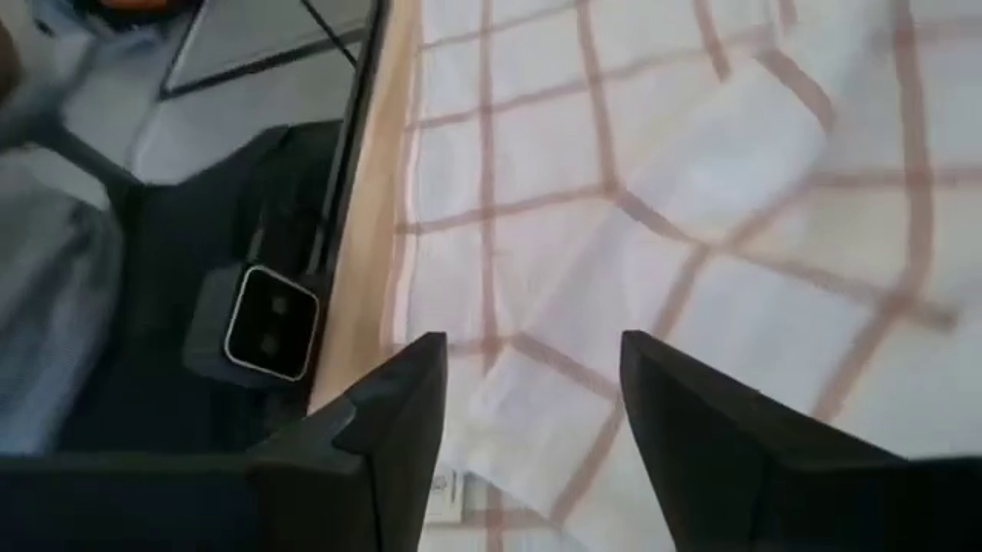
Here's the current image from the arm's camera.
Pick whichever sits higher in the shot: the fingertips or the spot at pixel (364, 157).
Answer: In the shot, the spot at pixel (364, 157) appears higher than the fingertips.
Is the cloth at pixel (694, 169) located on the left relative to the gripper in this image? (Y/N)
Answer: N
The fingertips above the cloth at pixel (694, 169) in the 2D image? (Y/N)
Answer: N.
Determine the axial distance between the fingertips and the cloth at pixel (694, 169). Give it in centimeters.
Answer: It's 10.8 cm.
